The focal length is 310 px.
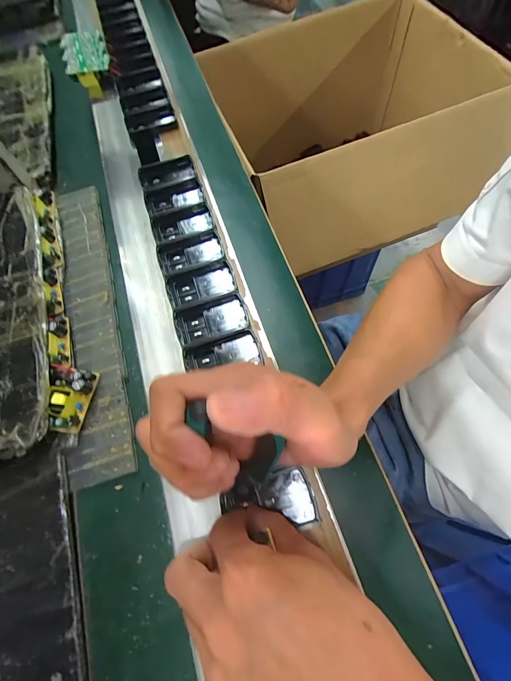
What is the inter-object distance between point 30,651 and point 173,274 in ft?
1.122

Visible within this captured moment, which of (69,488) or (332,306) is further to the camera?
(332,306)

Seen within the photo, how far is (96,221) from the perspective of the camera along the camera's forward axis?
0.426 meters

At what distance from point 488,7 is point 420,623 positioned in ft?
5.685

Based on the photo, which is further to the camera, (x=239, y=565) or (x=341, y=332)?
(x=341, y=332)

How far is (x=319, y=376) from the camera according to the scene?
13.46 inches

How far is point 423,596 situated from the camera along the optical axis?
0.874 feet

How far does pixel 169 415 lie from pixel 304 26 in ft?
2.704

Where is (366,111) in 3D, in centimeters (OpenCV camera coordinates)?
(32.8, -67.2, 91.6)

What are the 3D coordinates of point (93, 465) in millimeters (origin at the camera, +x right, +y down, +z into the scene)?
(-161, 124, 309)

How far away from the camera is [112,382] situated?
1.121 feet

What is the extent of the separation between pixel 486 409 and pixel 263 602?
1.034ft

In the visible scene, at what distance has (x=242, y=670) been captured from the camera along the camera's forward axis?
5.45 inches

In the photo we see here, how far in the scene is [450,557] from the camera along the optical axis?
0.581 meters

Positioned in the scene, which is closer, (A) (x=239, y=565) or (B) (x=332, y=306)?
(A) (x=239, y=565)

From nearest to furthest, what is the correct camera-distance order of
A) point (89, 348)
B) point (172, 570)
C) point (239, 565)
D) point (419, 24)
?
point (239, 565) < point (172, 570) < point (89, 348) < point (419, 24)

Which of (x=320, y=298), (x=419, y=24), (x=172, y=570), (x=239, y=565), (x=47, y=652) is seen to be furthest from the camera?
(x=320, y=298)

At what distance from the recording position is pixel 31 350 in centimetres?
32.0

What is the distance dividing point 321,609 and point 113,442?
0.247 m

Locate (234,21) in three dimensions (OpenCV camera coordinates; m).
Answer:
(-0.056, -0.830, 0.810)

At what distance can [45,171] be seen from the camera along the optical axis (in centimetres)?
45.6

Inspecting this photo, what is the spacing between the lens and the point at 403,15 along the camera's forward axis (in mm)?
605

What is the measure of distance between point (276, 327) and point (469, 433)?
244mm
